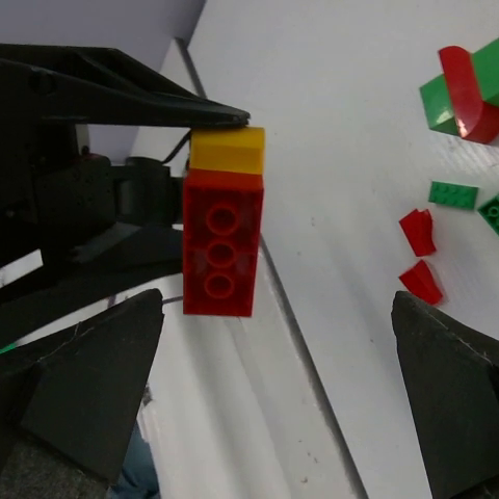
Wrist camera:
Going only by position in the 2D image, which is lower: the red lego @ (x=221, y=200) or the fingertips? the fingertips
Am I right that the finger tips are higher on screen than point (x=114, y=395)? yes
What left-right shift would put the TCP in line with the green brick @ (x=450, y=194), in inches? right by 4.6 inches
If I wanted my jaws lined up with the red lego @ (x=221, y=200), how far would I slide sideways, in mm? left by 23 millimetres
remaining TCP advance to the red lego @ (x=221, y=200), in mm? 39 millimetres
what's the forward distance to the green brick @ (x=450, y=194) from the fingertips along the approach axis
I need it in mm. 133 millimetres
